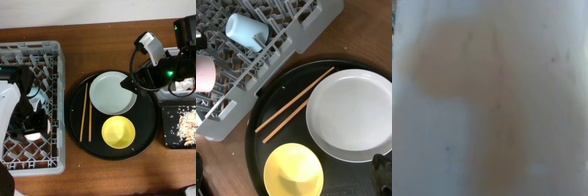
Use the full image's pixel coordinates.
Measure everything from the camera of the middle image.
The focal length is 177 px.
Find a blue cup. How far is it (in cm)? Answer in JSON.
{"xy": [246, 30], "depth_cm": 41.0}
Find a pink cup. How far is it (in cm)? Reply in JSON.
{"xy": [199, 74], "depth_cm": 32.3}
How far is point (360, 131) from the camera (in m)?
0.353
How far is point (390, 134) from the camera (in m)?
0.329
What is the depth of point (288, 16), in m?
0.483
